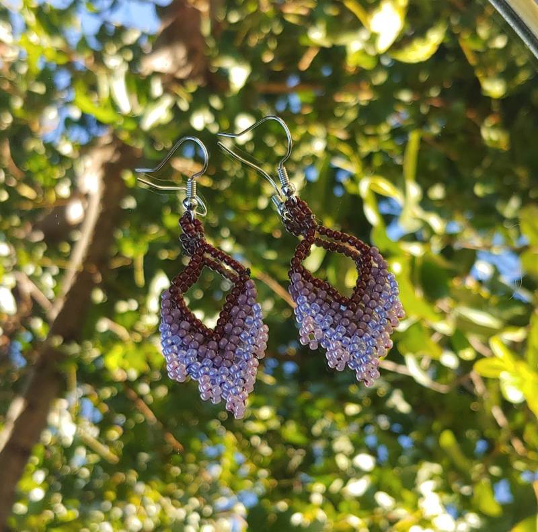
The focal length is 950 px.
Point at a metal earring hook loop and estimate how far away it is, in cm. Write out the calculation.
Pixel: (280, 168)
Edge pixels: (247, 128), (293, 199)
Span in pixels = √((293 - 247)² + (199 - 128)²) = 85 px
Physical span ≈ 1.9 cm
Distance = focal length · physical span / span in pixels = 950 · 1.9 / 85 = 21.2 cm
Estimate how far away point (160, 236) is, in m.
0.259
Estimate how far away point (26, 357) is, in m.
0.272
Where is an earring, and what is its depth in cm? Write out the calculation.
Pixel: (234, 322)
Edge pixels: (177, 142), (236, 417)
Span in pixels = √((236 - 177)² + (417 - 142)²) = 281 px
Physical span ≈ 5.6 cm
Distance = focal length · physical span / span in pixels = 950 · 5.6 / 281 = 18.9 cm
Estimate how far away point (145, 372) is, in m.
0.271
